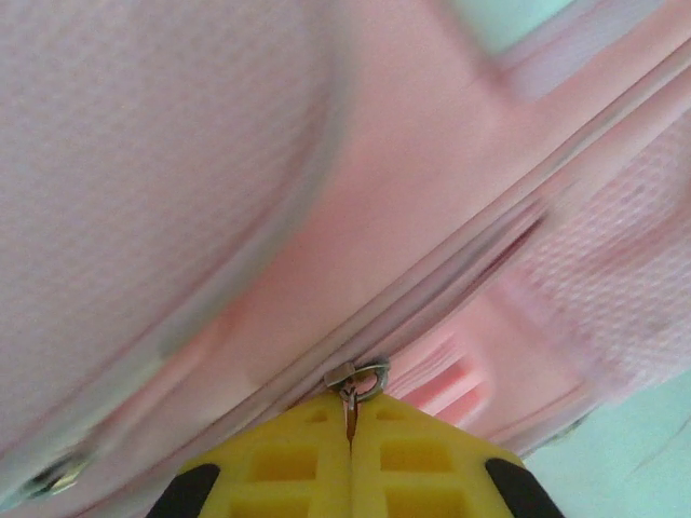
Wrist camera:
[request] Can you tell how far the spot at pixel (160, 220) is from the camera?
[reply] 7.8 centimeters or so.
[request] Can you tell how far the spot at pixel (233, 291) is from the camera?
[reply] 8.7 centimeters or so.
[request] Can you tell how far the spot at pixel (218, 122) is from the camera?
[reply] 7.6 centimeters or so.
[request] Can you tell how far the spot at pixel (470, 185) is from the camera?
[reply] 8.8 centimeters or so.
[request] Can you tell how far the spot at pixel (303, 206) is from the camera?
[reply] 8.4 centimeters or so.
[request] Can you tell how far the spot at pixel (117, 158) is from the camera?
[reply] 7.4 centimeters or so.
